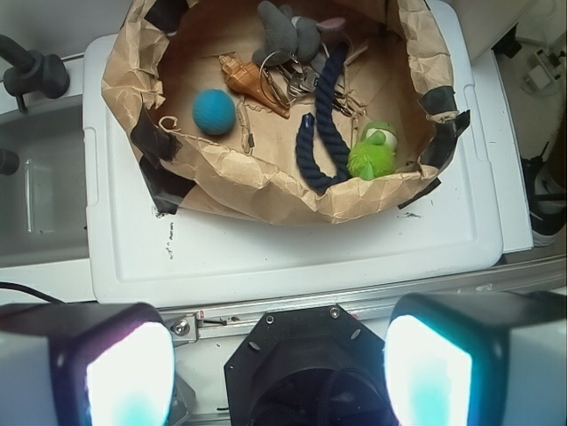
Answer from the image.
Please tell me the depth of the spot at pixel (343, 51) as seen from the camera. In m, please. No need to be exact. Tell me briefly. The depth is 0.28m.
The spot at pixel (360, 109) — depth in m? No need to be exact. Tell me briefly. Roughly 0.28m from the viewpoint.
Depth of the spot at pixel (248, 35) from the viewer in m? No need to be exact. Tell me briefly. Around 0.29m.
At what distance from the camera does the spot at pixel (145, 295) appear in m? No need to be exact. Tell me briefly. I'd estimate 0.28m.
